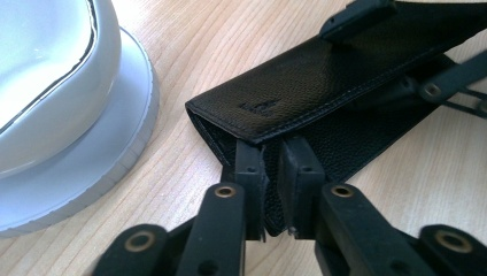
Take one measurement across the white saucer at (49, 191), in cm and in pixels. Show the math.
Real span ≈ 12.4 cm
Opposite edges: (17, 234), (151, 67)
Span in pixels = √((151 - 17)² + (234 - 67)²) = 214 px
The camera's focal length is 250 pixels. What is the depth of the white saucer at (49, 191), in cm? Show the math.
Distance from the camera = focal length × real span / span in pixels = 250 × 12.4 / 214 = 14.5 cm
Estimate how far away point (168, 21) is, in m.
0.214
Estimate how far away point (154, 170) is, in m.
0.157
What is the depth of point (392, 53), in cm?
12.9
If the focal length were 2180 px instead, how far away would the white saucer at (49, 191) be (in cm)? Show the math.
Distance from the camera = focal length × real span / span in pixels = 2180 × 12.4 / 214 = 126.3 cm
